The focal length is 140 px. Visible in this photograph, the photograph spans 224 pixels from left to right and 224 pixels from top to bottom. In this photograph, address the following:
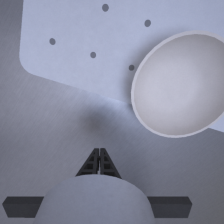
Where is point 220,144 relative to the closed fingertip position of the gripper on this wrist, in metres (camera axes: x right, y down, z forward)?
(0.171, 0.002, 0.068)

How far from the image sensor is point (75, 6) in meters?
0.140

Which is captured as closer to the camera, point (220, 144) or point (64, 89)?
point (64, 89)

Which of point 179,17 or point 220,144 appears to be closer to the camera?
point 179,17

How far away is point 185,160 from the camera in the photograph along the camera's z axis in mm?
218

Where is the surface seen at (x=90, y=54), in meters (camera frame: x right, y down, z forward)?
(-0.025, -0.067, 0.157)

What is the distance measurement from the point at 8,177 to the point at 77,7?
26.8cm

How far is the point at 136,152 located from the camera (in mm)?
209

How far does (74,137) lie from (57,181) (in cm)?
9.3

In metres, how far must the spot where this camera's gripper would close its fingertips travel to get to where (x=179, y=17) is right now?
0.168

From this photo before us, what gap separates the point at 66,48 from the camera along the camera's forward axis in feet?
0.502

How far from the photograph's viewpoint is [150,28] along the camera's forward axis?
0.151 metres

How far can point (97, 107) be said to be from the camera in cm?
18.1

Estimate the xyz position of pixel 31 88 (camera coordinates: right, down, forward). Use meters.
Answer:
(-0.102, -0.030, 0.167)

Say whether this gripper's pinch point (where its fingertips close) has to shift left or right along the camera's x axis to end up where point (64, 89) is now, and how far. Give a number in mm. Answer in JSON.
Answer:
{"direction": "left", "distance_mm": 48}

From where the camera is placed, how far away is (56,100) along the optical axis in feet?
0.572

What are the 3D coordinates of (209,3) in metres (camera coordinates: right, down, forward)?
(0.100, -0.112, 0.146)

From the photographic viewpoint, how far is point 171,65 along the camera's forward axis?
0.162 metres

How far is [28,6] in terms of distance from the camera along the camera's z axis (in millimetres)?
137

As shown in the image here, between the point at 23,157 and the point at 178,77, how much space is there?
245 mm

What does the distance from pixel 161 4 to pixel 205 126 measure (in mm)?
140

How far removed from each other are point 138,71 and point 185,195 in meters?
0.239

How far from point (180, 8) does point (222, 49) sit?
6.0cm
